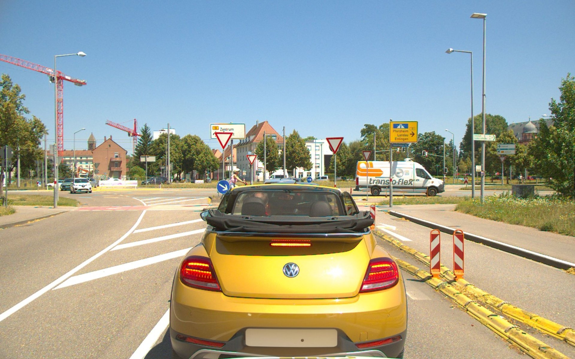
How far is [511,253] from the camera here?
33.3 ft

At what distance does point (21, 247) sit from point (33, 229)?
5018 mm

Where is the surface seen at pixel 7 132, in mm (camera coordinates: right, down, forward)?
(-21122, -3127, 35859)

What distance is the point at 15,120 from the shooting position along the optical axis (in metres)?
35.1

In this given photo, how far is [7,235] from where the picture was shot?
14.4m

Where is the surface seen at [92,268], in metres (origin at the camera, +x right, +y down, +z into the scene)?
(-3.53, 1.56, 8.56)

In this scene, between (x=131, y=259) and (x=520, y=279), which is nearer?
(x=520, y=279)

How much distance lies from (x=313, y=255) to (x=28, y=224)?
18.0m

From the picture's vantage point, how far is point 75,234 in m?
13.9

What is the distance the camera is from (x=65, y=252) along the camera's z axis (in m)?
10.5

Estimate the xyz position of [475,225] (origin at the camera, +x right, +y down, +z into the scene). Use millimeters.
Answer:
(5547, 1416, 14606)

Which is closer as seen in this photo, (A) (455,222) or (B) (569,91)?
(A) (455,222)

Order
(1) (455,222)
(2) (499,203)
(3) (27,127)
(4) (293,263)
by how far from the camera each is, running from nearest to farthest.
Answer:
1. (4) (293,263)
2. (1) (455,222)
3. (2) (499,203)
4. (3) (27,127)

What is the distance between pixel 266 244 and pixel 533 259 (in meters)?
7.80

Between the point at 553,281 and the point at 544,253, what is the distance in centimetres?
246

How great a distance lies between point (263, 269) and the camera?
3288 millimetres

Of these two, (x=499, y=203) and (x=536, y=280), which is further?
(x=499, y=203)

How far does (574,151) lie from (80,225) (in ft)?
71.6

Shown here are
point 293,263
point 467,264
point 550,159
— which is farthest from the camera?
point 550,159

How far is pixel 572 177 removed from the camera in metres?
24.5

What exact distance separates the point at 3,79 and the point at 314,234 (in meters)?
39.2

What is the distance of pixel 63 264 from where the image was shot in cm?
886

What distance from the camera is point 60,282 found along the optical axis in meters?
7.26
